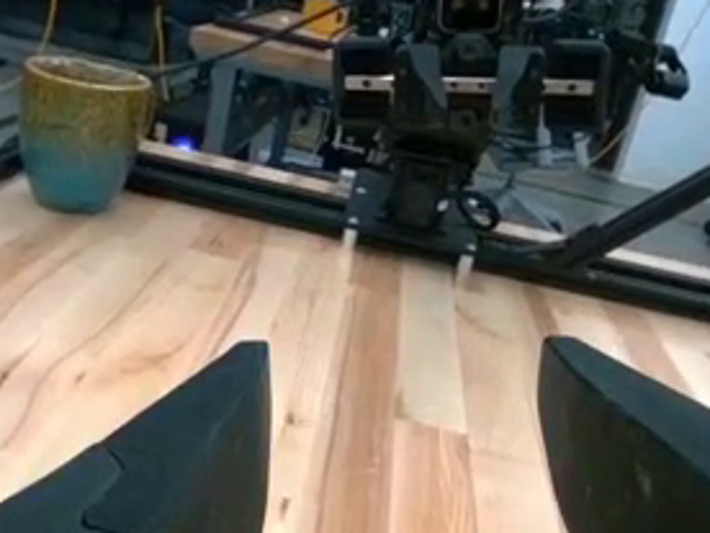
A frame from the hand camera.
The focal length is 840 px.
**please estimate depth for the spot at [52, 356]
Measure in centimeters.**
Around 47.4 cm.

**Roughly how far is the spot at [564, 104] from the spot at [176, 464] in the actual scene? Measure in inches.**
The distance is about 21.6 in.

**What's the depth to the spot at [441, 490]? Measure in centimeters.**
The depth is 44.0 cm.

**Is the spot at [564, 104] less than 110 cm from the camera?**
yes

